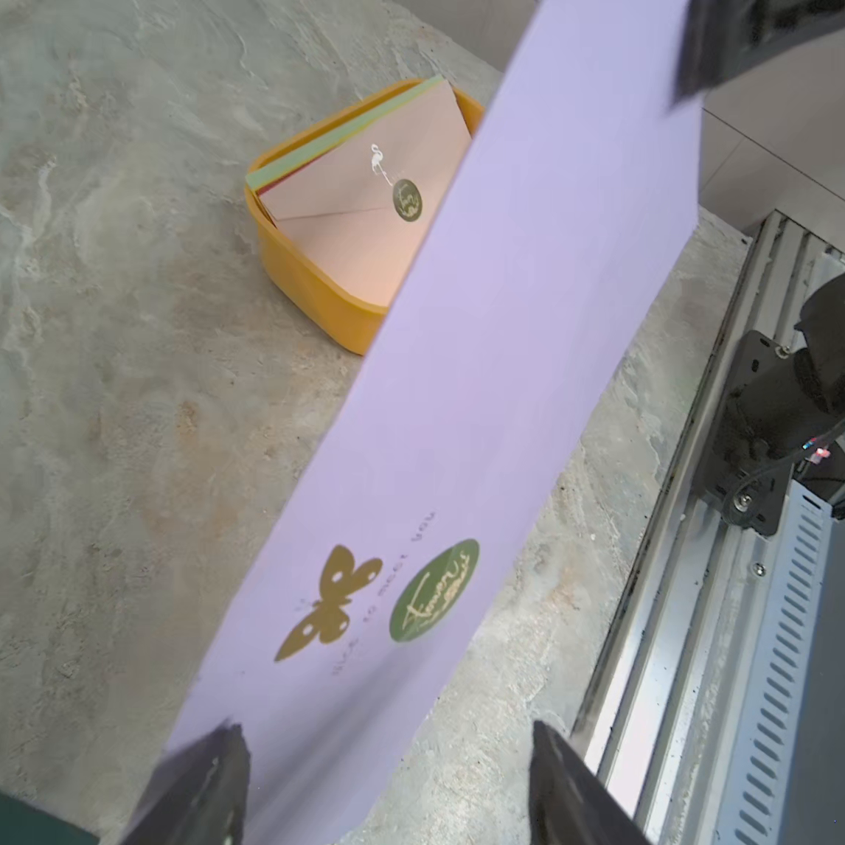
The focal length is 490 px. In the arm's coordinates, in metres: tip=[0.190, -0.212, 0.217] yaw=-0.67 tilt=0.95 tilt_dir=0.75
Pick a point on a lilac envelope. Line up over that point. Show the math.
Lilac envelope: pixel (469, 459)
Going straight down, the gripper lands at: (319, 731)
Offset right in the picture ≈ 0.015 m
Offset up in the picture ≈ 0.052 m
Picture right, in the arm's axes = (cos(yaw), sin(yaw)) = (cos(-0.67), sin(-0.67)) = (0.784, -0.621)
Picture up, in the arm's axes = (-sin(yaw), cos(yaw)) = (0.621, 0.784)
Move = offset right × picture right + offset up × picture up = 0.015 × (0.784, -0.621) + 0.052 × (0.621, 0.784) = (0.044, 0.031) m
Goal = tip + move = (0.190, -0.212) + (0.044, 0.031) = (0.234, -0.181) m
Distance to move = √(0.044² + 0.031²) = 0.054 m
Already lined up (within 0.02 m)? 0.054 ≥ 0.02, so no
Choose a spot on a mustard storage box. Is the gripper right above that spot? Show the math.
Mustard storage box: pixel (306, 284)
Going straight down, the gripper lands at: (319, 731)
Offset right in the picture ≈ -0.029 m
Offset up in the picture ≈ 0.259 m
Picture right, in the arm's axes = (cos(yaw), sin(yaw)) = (cos(-0.67), sin(-0.67)) = (0.784, -0.621)
Picture up, in the arm's axes = (-sin(yaw), cos(yaw)) = (0.621, 0.784)
Move = offset right × picture right + offset up × picture up = -0.029 × (0.784, -0.621) + 0.259 × (0.621, 0.784) = (0.138, 0.221) m
Goal = tip + move = (0.190, -0.212) + (0.138, 0.221) = (0.328, 0.009) m
Distance to move = √(0.138² + 0.221²) = 0.261 m
Lined up (within 0.02 m)? 0.261 ≥ 0.02, so no
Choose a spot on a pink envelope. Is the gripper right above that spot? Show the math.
Pink envelope: pixel (369, 221)
Going straight down, the gripper lands at: (319, 731)
Offset right in the picture ≈ 0.012 m
Offset up in the picture ≈ 0.312 m
Picture right, in the arm's axes = (cos(yaw), sin(yaw)) = (cos(-0.67), sin(-0.67)) = (0.784, -0.621)
Picture up, in the arm's axes = (-sin(yaw), cos(yaw)) = (0.621, 0.784)
Move = offset right × picture right + offset up × picture up = 0.012 × (0.784, -0.621) + 0.312 × (0.621, 0.784) = (0.203, 0.237) m
Goal = tip + move = (0.190, -0.212) + (0.203, 0.237) = (0.393, 0.025) m
Distance to move = √(0.203² + 0.237²) = 0.312 m
Lined up (within 0.02 m)? 0.312 ≥ 0.02, so no
